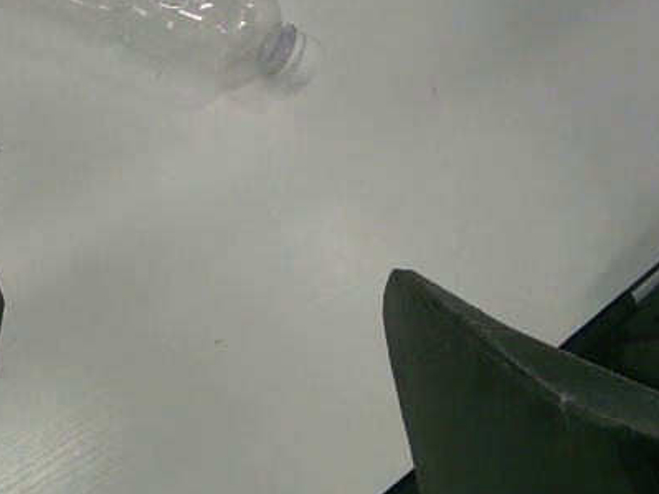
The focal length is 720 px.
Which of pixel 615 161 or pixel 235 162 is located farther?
pixel 615 161

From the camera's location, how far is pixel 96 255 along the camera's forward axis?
39.4 cm

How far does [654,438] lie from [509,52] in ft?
1.764

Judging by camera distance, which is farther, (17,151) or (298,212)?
(298,212)

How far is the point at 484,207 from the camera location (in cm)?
54.7

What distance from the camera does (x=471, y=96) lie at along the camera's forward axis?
21.48 inches

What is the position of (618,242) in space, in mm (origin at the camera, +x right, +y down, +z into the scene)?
(227, -6, 618)

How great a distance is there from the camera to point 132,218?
40.6 centimetres

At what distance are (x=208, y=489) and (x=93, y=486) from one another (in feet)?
0.229

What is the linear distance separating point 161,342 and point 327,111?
0.188 m

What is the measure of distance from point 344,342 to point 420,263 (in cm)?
8.1

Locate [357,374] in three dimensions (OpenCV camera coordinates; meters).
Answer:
(0.016, 0.082, 0.482)

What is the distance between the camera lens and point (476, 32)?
55.2cm

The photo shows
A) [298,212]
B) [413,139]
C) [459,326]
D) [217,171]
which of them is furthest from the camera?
[413,139]

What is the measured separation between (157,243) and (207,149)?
6.6cm

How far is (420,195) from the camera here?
51.6 cm

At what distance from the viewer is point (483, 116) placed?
551 millimetres

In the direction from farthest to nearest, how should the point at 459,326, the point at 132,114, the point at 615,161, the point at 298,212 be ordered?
the point at 615,161
the point at 298,212
the point at 132,114
the point at 459,326

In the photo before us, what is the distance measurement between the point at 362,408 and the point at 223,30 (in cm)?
25.7

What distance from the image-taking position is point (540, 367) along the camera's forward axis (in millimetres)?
96

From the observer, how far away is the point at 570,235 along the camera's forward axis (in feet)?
1.937

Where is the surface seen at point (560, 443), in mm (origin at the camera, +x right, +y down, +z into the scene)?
(23, 20, 79)

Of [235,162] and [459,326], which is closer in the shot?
[459,326]
